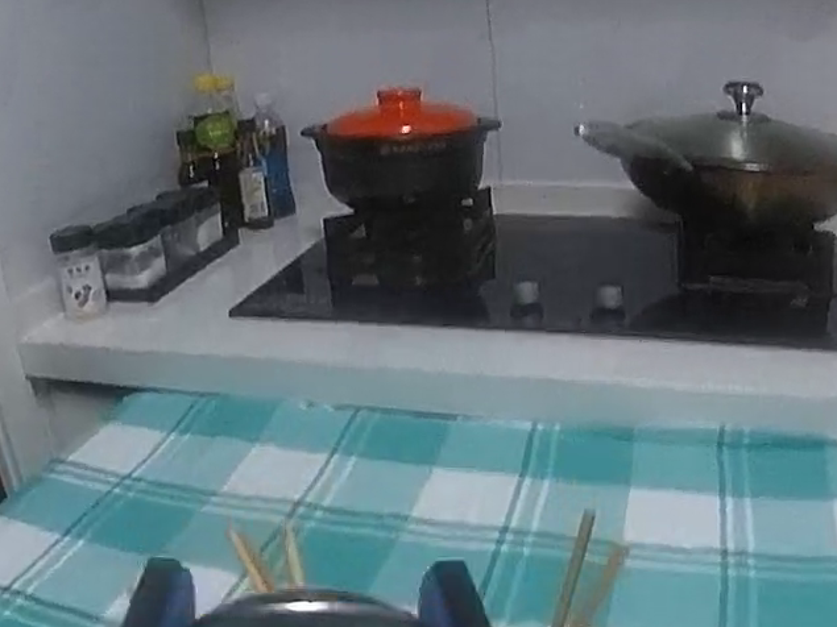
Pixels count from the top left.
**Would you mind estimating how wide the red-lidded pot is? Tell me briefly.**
Something like 202 mm.

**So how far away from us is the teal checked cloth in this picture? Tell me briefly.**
About 460 mm from the camera.

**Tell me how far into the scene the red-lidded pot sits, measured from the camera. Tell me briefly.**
Depth: 917 mm.

